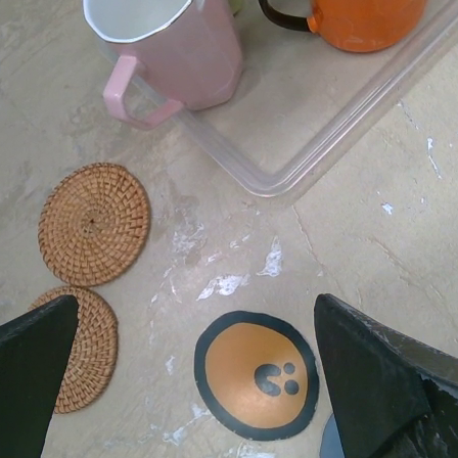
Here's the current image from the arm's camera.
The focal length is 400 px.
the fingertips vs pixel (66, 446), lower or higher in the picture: higher
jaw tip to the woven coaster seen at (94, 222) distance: 21.5 cm
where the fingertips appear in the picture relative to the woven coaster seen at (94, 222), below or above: below
